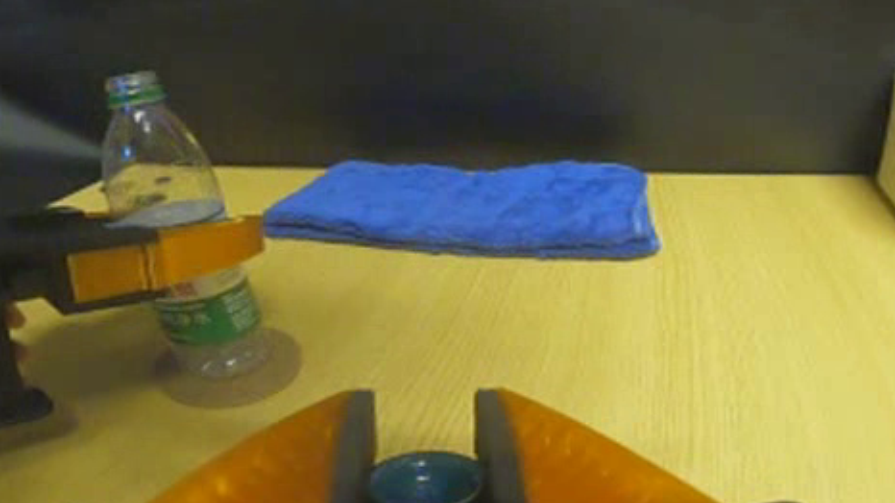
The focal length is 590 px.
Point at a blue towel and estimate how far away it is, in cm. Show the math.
Location: (565, 206)
Opposite edges: (269, 209), (648, 209)
Apparent size = 648 - 269 = 379 px
Actual size ≈ 35.3 cm
Depth = focal length * actual size / apparent size = 590 * 35.3 / 379 = 55.0 cm
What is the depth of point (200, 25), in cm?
56.3
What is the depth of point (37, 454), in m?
0.270
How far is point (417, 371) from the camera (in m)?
0.347
